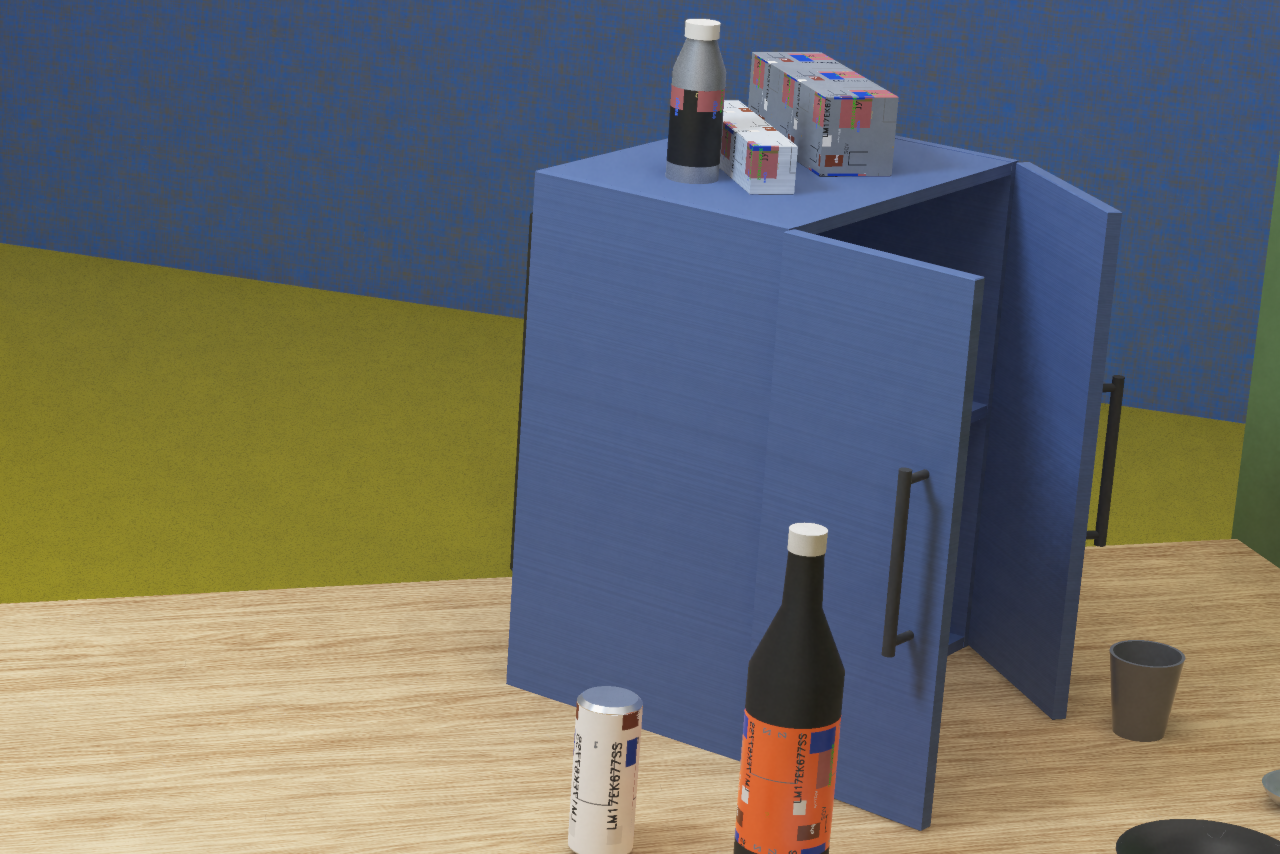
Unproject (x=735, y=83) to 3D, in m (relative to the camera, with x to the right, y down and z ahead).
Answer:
(0.180, -0.647, 6.170)

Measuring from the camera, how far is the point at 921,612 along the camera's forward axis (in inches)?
105.74

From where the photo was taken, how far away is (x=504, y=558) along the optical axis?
200.55 inches

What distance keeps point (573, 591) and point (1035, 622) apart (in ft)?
1.423

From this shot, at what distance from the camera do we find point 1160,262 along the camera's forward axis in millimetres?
6024

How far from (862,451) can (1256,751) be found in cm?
52.9

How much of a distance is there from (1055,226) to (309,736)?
80.5cm

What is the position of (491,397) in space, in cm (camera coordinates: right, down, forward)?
(-26.8, -5.3, 590.8)

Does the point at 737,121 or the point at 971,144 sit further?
the point at 971,144

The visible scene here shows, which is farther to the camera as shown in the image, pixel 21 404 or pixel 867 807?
pixel 21 404

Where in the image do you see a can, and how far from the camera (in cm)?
(605, 771), 261.1 cm

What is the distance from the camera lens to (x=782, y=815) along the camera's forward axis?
8.404ft

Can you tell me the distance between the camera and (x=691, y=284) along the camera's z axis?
109.29 inches

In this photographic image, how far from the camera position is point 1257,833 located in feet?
8.945

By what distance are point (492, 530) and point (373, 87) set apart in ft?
4.795

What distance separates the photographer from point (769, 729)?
254.5 cm

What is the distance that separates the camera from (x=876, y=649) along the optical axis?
2723 millimetres
